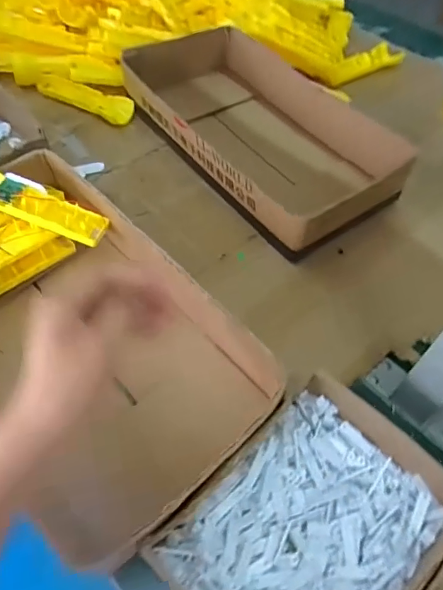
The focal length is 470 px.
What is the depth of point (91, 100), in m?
0.730
